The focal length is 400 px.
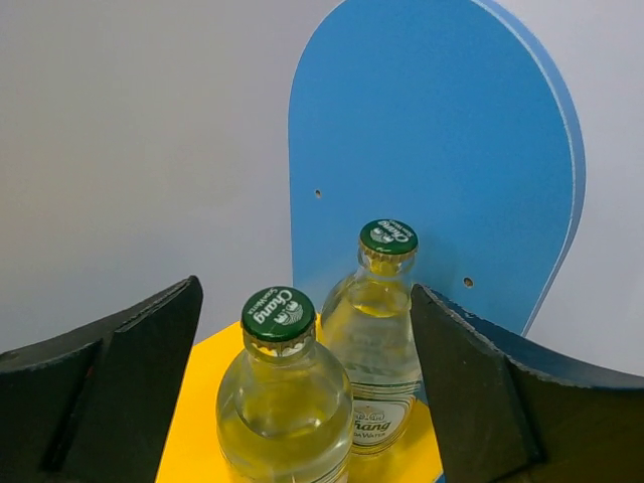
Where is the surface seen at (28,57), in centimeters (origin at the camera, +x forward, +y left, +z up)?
(27.0, 20.2, 12.9)

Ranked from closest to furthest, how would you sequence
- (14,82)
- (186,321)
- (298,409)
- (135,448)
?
(135,448) < (186,321) < (298,409) < (14,82)

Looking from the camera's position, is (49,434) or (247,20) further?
(247,20)

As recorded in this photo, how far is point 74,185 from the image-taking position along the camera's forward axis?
0.33m

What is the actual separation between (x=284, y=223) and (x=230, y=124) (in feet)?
0.50

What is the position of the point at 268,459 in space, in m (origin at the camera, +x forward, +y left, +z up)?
(0.160, 0.021, -0.088)

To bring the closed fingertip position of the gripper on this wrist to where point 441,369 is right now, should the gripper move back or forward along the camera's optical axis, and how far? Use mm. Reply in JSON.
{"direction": "back", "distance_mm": 36}

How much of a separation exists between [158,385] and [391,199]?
17.2 cm

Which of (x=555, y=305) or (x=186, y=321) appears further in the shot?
(x=555, y=305)

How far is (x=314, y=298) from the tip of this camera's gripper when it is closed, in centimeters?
22.3

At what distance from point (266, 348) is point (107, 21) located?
28.5 cm

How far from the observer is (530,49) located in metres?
0.15

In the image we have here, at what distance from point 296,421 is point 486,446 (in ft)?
0.30

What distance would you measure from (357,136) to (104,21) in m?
0.21

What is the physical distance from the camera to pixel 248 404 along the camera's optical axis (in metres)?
0.16

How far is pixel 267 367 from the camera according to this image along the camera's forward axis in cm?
14.9

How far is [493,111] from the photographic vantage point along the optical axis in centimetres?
17.3

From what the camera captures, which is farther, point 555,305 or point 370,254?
point 555,305

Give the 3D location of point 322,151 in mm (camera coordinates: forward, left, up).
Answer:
(275, -1, 65)

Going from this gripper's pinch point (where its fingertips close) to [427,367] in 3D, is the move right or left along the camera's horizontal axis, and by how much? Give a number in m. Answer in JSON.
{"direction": "right", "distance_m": 0.041}

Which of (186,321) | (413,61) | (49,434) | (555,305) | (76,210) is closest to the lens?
(49,434)

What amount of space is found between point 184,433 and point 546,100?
289 mm

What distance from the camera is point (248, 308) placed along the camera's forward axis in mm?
145

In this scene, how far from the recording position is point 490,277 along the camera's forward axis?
0.21 metres

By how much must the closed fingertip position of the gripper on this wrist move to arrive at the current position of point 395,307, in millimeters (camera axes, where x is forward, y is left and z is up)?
(43, -43, -13)

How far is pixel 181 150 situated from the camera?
0.37m

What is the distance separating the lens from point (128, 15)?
29.4 cm
